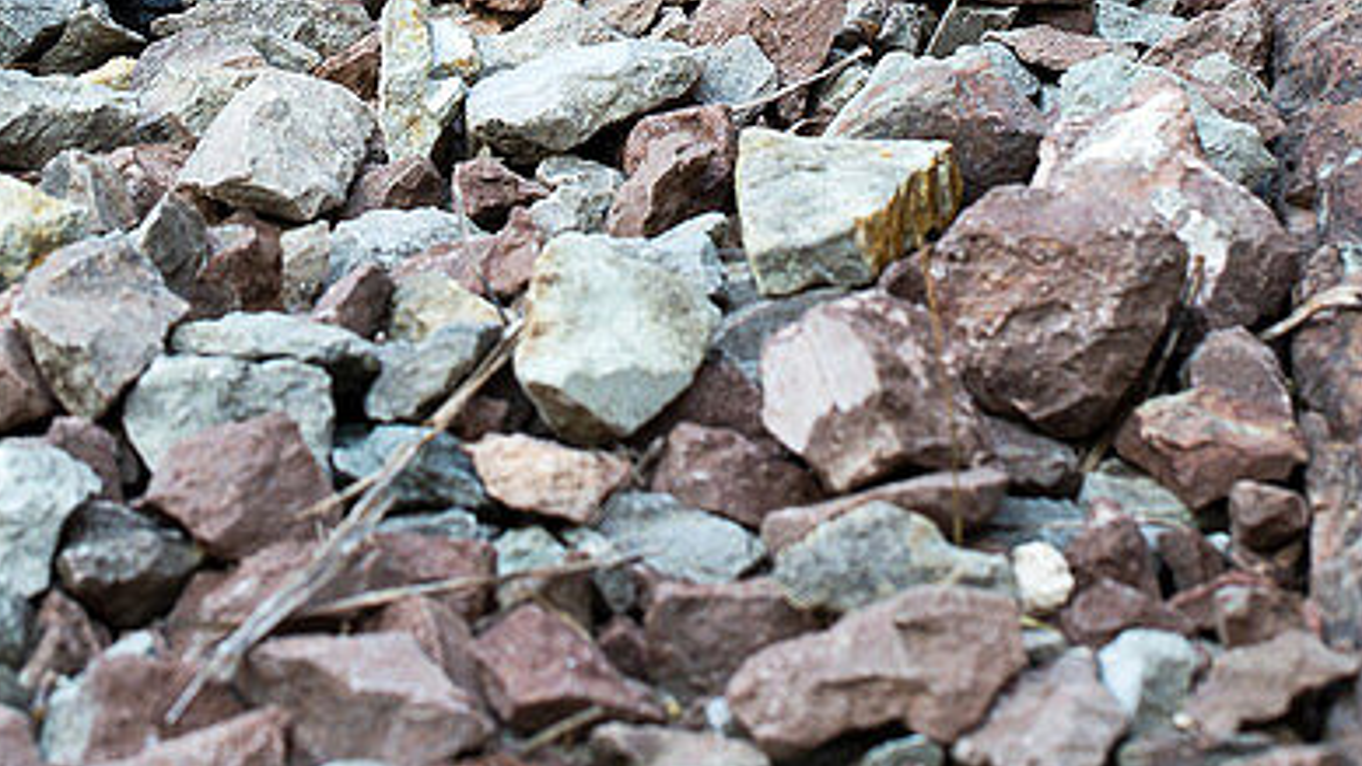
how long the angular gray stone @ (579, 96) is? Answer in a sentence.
The span of the angular gray stone @ (579, 96) along its longest direction is 0.033 m.
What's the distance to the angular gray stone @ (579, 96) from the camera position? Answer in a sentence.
In this image, the depth of the angular gray stone @ (579, 96) is roughly 0.768 m.
